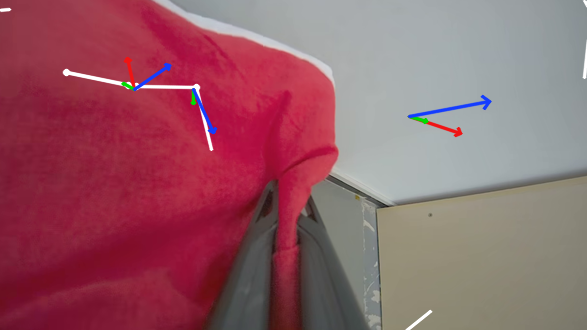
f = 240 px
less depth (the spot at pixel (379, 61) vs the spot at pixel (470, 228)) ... the spot at pixel (379, 61)
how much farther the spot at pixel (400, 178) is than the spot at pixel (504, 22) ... 38 centimeters
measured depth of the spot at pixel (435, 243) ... 63 centimeters
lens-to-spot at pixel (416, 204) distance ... 83 centimeters
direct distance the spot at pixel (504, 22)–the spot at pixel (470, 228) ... 49 centimeters
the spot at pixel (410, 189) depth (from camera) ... 75 centimeters
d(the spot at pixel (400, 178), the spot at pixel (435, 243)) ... 21 centimeters
